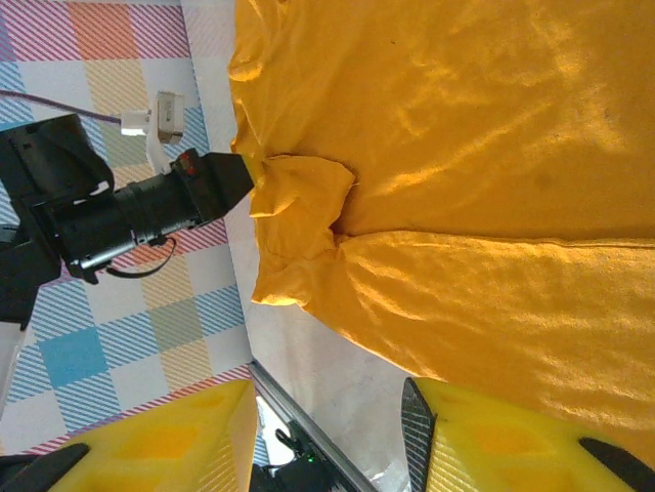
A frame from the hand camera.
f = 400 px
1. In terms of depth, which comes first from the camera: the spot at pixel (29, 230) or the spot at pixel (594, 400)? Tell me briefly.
The spot at pixel (594, 400) sits closer.
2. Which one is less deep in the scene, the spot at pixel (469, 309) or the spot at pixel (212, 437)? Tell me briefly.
The spot at pixel (212, 437).
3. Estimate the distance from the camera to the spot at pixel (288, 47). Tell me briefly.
Roughly 38.1 cm from the viewpoint.
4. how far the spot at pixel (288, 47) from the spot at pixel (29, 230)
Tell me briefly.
It's about 27.4 cm.
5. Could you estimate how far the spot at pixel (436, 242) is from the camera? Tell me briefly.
Maybe 26.9 cm.
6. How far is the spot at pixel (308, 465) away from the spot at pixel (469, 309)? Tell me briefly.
Roughly 42.5 cm.
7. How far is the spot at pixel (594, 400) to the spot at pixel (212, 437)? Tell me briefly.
It's about 20.6 cm.
